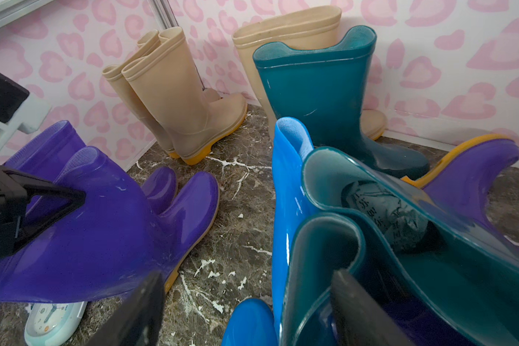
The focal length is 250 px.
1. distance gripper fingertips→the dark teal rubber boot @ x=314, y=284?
It measures 7 cm.
